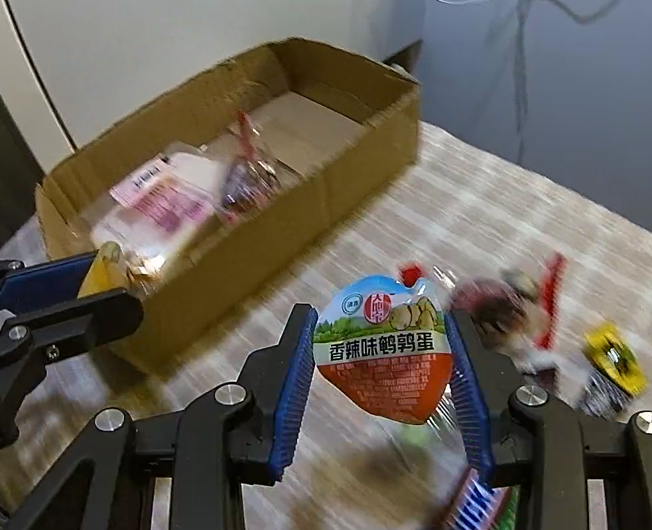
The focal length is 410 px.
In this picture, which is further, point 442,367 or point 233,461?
point 442,367

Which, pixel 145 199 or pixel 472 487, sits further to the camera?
pixel 145 199

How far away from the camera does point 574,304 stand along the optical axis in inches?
8.37

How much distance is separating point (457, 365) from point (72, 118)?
0.402m

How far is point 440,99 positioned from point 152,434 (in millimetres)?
815

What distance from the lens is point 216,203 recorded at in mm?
245

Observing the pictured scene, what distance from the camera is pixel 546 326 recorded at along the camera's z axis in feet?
0.651

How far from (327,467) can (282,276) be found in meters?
0.119

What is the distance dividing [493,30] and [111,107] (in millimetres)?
593

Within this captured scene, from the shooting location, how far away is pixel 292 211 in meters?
0.225

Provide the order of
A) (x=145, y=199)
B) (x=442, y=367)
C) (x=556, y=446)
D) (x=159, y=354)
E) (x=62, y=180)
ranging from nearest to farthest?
(x=556, y=446)
(x=442, y=367)
(x=159, y=354)
(x=145, y=199)
(x=62, y=180)

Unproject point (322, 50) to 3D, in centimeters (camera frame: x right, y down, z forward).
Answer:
(-0.7, -17.9, 31.1)

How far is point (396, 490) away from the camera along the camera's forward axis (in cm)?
17.5

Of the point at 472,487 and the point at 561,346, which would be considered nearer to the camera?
the point at 472,487

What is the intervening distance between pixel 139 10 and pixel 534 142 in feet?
2.194

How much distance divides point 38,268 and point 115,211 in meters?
0.111

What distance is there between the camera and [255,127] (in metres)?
0.340

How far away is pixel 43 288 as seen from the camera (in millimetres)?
142

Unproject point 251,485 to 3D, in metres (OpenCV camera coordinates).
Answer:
(-0.040, 0.112, 0.183)

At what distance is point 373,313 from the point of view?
0.371ft

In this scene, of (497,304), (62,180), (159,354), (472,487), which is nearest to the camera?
(472,487)

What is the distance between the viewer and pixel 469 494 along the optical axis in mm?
152

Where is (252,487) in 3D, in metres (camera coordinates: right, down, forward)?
(-0.040, 0.113, 0.183)
